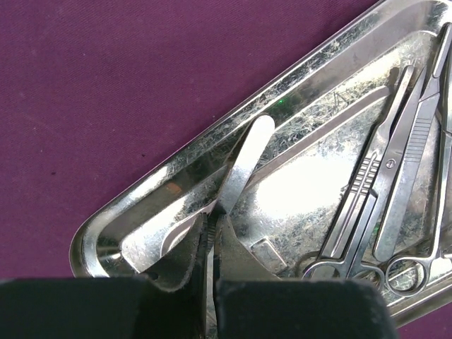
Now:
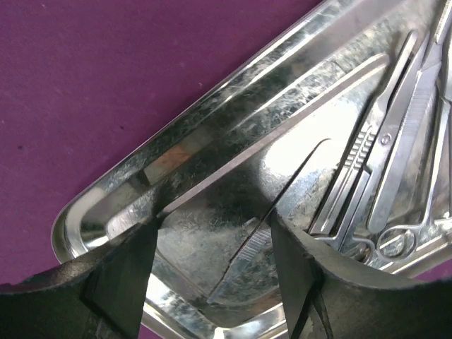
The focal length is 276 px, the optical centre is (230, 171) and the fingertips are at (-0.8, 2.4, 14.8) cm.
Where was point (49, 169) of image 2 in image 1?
[77, 194]
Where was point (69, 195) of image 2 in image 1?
[91, 213]
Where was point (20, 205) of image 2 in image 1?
[48, 227]
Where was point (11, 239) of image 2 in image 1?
[36, 259]
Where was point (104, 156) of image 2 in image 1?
[126, 181]
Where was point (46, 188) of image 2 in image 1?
[73, 211]
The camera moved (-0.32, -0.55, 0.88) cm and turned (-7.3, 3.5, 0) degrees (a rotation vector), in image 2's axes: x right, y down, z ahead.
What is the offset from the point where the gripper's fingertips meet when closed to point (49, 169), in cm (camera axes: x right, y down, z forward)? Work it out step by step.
Match in image 1: (77, 194)
Lens distortion: small
With the camera's turn undone = (77, 194) rotated by (7.3, -3.5, 0) degrees = (55, 159)
Shift in y = 159 − 169 = -10 px
Pixels from centre = 159 − 171 = -12 px
Depth = (focal length × move down − pixels from centre × move ahead) / shift = (276 × (-0.55) − (-12) × 0.88) / (-10) = (-151.8 − (-10.56)) / (-10) = -141.24 / (-10) = 14.1 cm
Right of the camera ≈ -9.4 cm
Down from the camera ≈ -0.1 cm
From the fingertips = (right, down, depth) − fingertips = (-9.4, -0.1, 14.1) − (-0.8, 2.4, 14.8) = (-8.6, -2.5, -0.7) cm
Between the fingers? no
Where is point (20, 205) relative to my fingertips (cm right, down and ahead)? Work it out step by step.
Match in image 1: (48, 227)
Lens distortion: small
With the camera's turn undone = (48, 227) rotated by (7.3, -3.5, 0) degrees = (26, 193)
Shift in y = 193 − 205 = -12 px
Pixels from centre = 193 − 171 = 22 px
Depth = (focal length × move down − pixels from centre × move ahead) / shift = (276 × (-0.55) − 22 × 0.88) / (-12) = (-151.8 − 19.36) / (-12) = -171.16 / (-12) = 14.3 cm
Right of the camera ≈ -11.1 cm
Down from the camera ≈ 1.8 cm
From the fingertips = (right, down, depth) − fingertips = (-11.1, 1.8, 14.3) − (-0.8, 2.4, 14.8) = (-10.3, -0.6, -0.5) cm
Between the fingers? no
